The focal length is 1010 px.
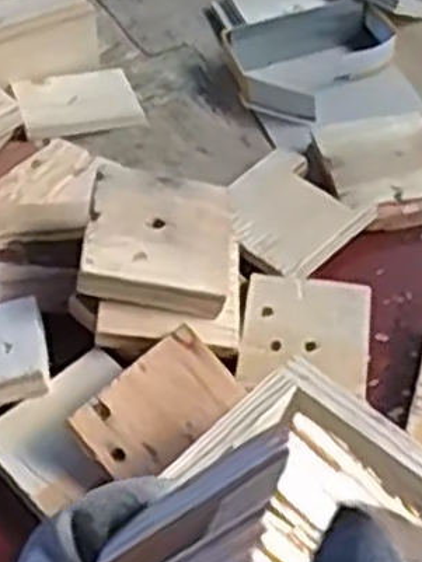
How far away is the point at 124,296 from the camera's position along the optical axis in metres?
0.593

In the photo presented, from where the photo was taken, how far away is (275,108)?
0.747 metres

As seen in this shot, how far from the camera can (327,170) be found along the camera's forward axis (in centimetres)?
69.6

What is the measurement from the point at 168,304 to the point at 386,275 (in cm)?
15.7

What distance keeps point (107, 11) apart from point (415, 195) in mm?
322

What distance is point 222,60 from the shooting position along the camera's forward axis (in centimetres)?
79.4

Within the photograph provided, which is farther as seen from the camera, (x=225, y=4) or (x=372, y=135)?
(x=225, y=4)

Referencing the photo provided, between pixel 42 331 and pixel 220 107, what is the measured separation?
0.255 metres

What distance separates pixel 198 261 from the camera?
602mm

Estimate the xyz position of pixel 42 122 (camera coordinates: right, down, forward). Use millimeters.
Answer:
(-125, -117, 738)

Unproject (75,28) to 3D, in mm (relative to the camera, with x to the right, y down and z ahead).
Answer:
(-103, -192, 755)

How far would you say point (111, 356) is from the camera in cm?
60.1

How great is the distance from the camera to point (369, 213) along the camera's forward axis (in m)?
0.660

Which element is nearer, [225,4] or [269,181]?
[269,181]

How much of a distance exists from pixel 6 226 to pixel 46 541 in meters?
0.370

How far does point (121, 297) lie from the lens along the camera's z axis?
0.592 metres

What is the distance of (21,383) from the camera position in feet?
1.898

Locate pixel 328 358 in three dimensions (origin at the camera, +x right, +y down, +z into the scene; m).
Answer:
(0.070, 0.045, 0.601)

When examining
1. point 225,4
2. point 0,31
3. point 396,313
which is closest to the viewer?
point 396,313

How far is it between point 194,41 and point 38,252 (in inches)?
10.36

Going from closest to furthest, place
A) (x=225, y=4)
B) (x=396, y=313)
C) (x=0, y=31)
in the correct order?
(x=396, y=313)
(x=0, y=31)
(x=225, y=4)

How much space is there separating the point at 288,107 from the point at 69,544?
1.598 feet
